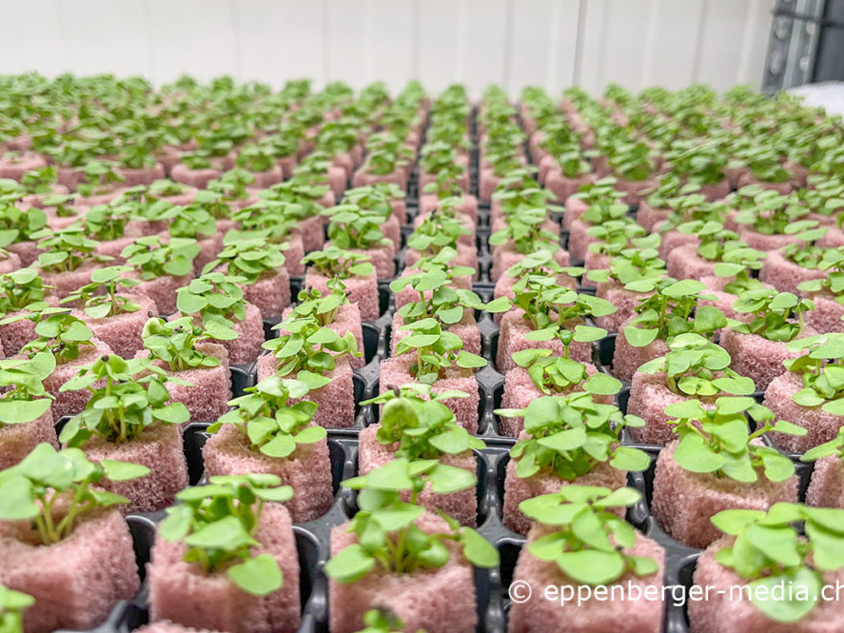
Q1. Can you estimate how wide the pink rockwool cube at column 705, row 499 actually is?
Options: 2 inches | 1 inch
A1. 1 inch

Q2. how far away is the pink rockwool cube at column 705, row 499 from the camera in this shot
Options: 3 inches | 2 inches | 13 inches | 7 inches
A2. 7 inches

